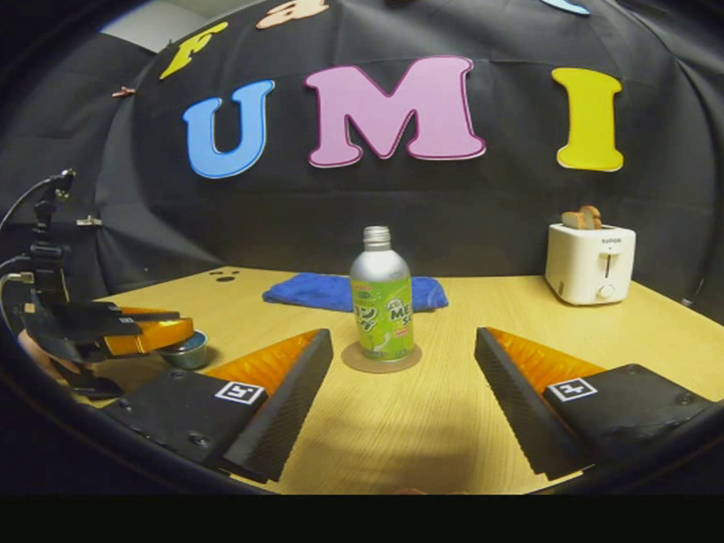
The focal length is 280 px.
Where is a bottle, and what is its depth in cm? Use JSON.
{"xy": [377, 274], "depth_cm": 28.0}
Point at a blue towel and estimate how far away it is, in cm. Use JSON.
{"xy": [318, 291], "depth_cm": 52.3}
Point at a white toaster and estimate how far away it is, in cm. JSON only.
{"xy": [590, 253], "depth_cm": 38.6}
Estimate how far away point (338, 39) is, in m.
0.474
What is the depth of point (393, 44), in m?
0.466
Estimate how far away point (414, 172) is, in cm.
55.0
